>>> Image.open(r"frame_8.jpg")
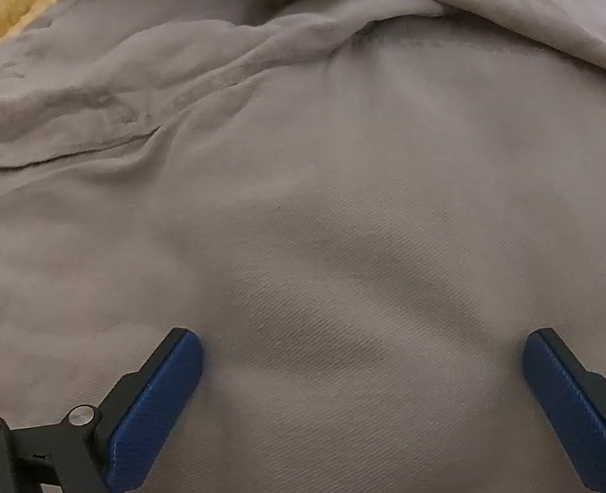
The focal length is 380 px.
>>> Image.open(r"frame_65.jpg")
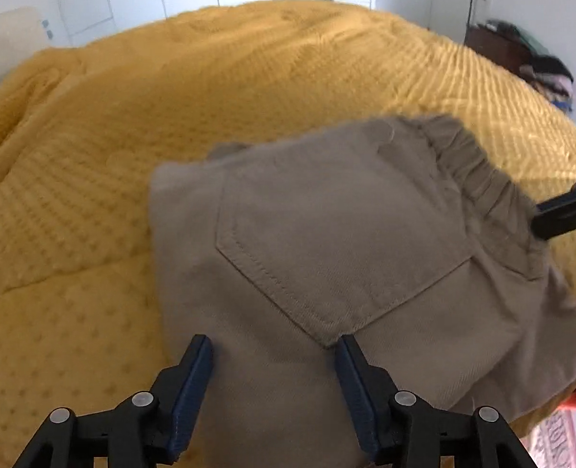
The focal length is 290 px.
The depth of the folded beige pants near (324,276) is one hundred thirty millimetres.
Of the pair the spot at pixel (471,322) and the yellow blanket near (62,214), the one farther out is the yellow blanket near (62,214).
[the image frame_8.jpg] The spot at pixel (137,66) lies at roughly one hundred fifty-five millimetres from the camera.
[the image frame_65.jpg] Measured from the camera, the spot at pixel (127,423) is fifty-three millimetres away.
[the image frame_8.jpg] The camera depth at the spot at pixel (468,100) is one hundred twenty millimetres.
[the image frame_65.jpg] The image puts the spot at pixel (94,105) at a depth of four hundred twenty-three millimetres.
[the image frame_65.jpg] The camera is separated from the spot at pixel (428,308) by one hundred twenty-six millimetres.
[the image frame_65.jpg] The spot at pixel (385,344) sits one hundred twelve millimetres from the camera.
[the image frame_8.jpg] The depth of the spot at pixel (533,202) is one hundred millimetres.
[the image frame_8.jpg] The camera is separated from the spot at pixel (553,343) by seventy-eight millimetres.
